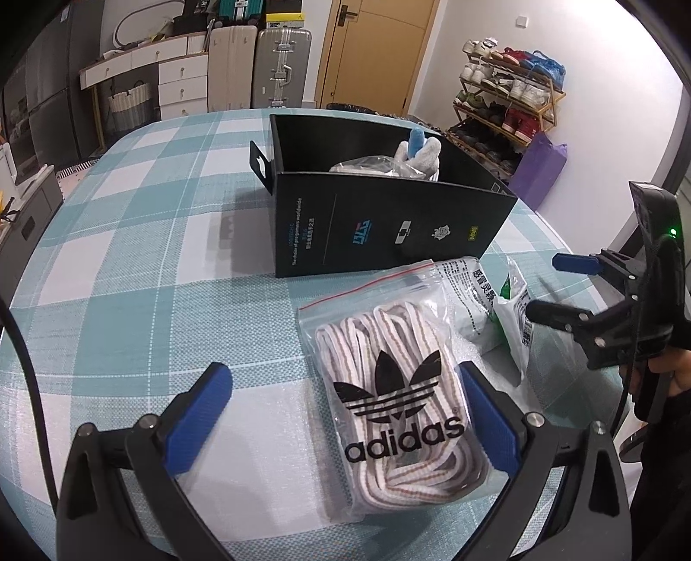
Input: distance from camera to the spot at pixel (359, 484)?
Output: about 0.080 metres
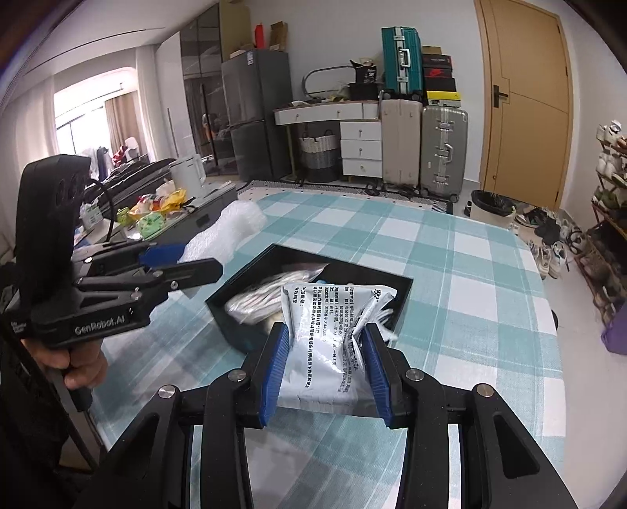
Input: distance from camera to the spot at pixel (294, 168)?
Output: about 2.243 metres
